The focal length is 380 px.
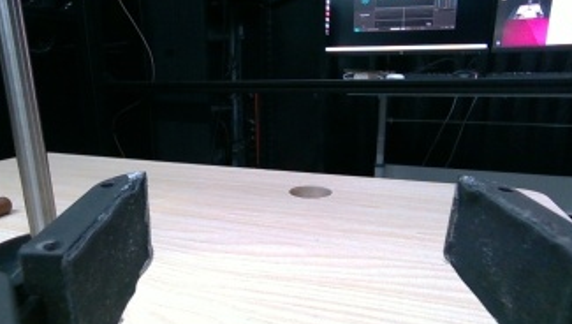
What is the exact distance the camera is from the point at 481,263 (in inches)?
3.69

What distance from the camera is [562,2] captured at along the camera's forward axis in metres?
1.05

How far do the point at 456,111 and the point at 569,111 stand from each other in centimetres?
44.1

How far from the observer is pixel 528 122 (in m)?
1.75

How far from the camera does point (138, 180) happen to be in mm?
94

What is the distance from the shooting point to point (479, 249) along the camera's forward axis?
3.71 inches

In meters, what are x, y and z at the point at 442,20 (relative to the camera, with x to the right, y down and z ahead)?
(0.463, -0.422, 1.169)

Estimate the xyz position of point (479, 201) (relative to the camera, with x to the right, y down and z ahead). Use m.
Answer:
(0.046, 0.010, 0.095)

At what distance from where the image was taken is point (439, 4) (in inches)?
45.85

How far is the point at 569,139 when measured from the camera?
1.73 metres

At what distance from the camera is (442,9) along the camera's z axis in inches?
45.86

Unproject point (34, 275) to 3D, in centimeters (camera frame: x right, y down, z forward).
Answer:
(-4.2, 1.9, 6.1)

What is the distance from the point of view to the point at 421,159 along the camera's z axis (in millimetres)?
1874
